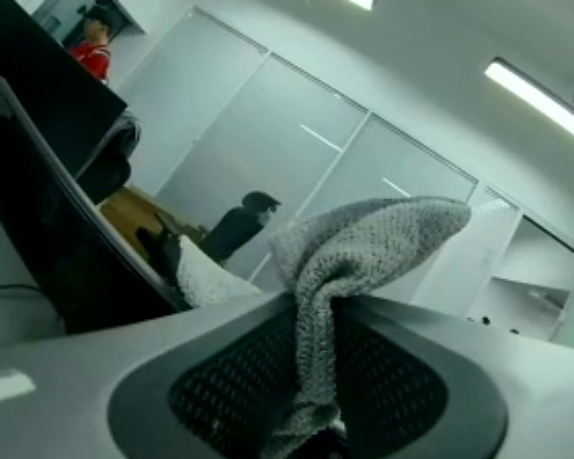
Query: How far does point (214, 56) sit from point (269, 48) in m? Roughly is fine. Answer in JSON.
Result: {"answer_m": 0.6}
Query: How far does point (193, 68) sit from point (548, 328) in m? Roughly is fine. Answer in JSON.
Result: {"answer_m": 4.3}
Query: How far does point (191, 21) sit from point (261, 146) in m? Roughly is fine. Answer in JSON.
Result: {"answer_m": 1.7}
